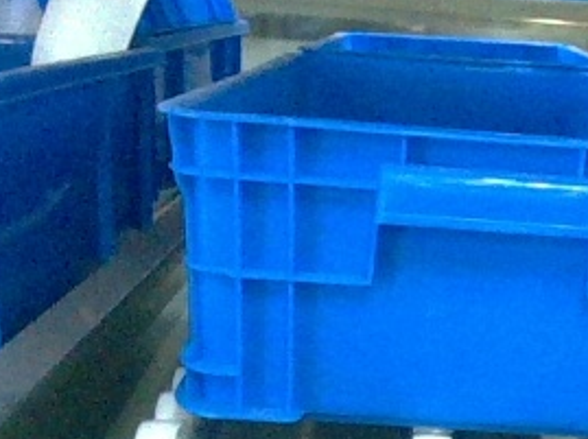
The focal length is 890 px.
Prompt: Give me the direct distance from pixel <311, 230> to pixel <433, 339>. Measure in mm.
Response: Just about 83 mm.

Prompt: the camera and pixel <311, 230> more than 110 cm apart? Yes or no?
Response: No.

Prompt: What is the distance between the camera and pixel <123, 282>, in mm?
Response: Roughly 647 mm from the viewpoint.

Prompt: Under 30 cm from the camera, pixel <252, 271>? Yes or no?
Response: No.

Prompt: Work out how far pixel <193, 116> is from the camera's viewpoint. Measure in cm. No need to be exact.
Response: Maybe 42 cm.

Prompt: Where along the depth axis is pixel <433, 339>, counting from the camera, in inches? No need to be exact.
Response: Somewhere near 17 in.

